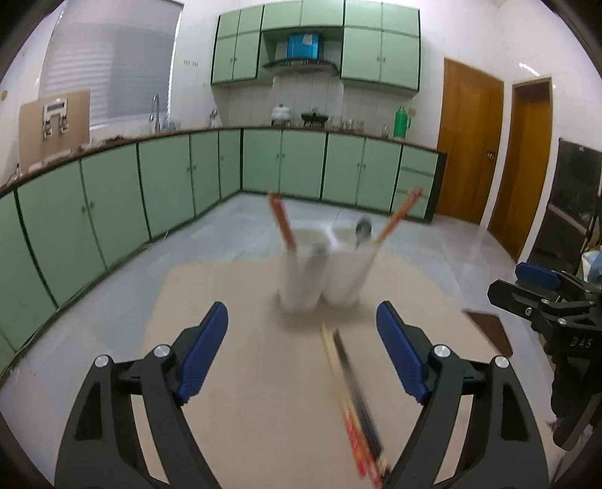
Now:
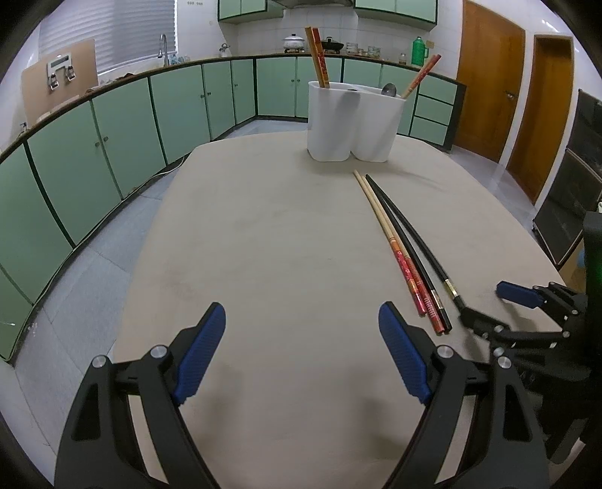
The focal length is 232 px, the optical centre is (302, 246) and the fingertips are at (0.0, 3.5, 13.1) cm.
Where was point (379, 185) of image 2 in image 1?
[346, 346]
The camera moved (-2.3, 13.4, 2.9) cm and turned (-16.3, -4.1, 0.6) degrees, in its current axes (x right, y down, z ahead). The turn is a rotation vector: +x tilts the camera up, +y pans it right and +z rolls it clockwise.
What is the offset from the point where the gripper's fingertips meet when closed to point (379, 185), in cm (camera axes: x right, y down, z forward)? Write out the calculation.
Same point in image 1: (346, 346)
Lens distortion: too large to triangulate
Depth ≈ 30.7 cm
Right of the camera ≈ 11.0 cm
Down from the camera ≈ -8.7 cm
Offset = (right, down, depth) - fingertips = (11.0, -8.7, 30.7) - (0.0, 3.5, 13.1) = (11.0, -12.2, 17.6) cm
Would the fingertips close on that exact spot? no
